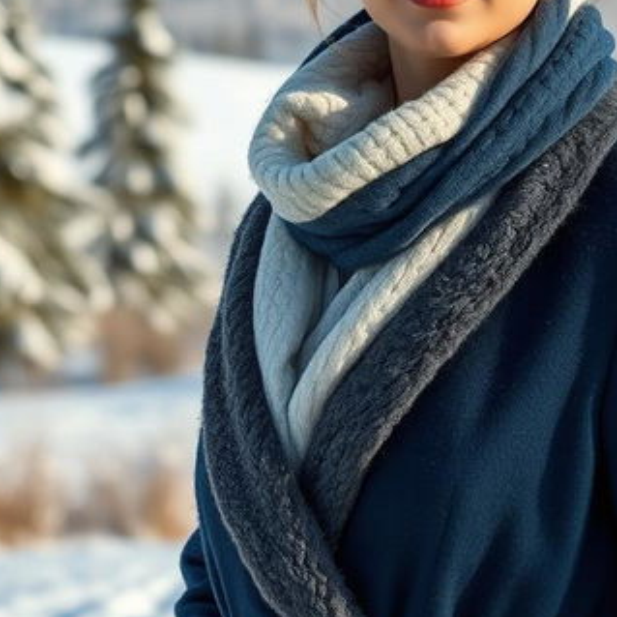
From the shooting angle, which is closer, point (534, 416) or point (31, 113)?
point (534, 416)

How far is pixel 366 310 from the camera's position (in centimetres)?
188

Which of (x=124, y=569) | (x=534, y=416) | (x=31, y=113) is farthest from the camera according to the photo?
(x=31, y=113)

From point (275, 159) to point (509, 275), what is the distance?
341 mm

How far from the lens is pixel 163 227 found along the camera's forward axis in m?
29.6

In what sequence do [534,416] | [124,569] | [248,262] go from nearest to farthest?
[534,416] < [248,262] < [124,569]

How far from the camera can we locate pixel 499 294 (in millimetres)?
1843

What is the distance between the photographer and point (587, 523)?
1823 millimetres

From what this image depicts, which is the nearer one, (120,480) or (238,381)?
(238,381)

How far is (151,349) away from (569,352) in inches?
1048

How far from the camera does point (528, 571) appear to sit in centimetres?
182

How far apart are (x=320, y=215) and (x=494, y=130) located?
0.22m

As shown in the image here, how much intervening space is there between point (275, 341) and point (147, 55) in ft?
89.6

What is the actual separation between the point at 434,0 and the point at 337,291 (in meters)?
0.35

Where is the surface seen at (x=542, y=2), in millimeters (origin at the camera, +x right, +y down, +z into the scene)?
(259, -338, 1957)

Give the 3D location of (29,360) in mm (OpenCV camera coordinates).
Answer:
(-3844, 714, 24985)

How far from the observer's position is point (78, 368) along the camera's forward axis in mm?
29841

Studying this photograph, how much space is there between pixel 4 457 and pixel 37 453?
2993mm

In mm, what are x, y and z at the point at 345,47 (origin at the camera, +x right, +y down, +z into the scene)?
(44, -316, 2156)

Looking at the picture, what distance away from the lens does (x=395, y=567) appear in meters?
1.86

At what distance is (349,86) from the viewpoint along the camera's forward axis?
2.15 metres

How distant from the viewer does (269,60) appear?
74665mm

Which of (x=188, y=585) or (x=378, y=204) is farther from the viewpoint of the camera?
(x=188, y=585)
